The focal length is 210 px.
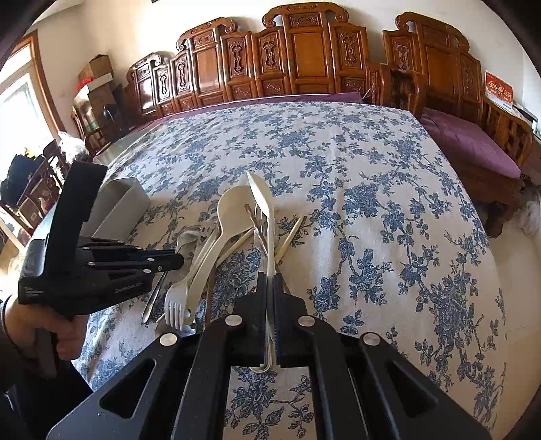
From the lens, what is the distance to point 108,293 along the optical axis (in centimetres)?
10.7

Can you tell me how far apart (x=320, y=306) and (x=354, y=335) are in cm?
4.1

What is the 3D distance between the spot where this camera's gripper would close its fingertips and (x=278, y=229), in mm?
114

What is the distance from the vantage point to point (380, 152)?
315mm

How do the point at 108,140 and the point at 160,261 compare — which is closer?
the point at 160,261

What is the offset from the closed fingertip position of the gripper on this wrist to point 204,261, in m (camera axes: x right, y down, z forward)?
(-0.064, -0.004, 0.064)

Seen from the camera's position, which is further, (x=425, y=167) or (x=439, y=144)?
(x=439, y=144)

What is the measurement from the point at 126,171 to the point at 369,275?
23.92 inches

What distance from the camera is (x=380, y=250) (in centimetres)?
19.3

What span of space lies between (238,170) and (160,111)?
1653mm

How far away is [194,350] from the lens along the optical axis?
0.069 metres

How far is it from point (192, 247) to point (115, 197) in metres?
0.254

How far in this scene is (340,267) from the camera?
19.2cm

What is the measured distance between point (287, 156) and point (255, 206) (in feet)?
0.468

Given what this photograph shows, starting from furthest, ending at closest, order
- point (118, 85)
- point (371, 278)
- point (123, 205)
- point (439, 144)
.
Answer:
point (118, 85) → point (439, 144) → point (123, 205) → point (371, 278)

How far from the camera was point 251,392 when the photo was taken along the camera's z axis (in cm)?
12.8

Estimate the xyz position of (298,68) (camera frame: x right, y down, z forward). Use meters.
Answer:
(0.172, -0.947, 0.956)

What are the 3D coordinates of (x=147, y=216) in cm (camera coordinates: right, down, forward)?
(-20.1, -2.1, 30.3)

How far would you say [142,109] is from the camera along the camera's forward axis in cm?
144.1

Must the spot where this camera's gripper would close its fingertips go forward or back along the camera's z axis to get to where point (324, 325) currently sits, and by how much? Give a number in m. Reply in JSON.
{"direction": "back", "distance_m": 0.054}

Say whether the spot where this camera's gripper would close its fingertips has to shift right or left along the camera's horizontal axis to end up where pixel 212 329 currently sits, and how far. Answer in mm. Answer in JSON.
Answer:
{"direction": "left", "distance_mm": 23}

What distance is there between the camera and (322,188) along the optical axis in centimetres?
27.3

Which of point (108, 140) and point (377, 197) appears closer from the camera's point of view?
point (377, 197)

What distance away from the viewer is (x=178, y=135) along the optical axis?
1.814 feet

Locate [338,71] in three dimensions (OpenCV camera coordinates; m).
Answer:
(0.398, -0.893, 0.893)

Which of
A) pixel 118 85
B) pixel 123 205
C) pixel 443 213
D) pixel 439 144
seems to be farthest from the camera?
pixel 118 85

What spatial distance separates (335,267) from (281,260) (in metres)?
0.054
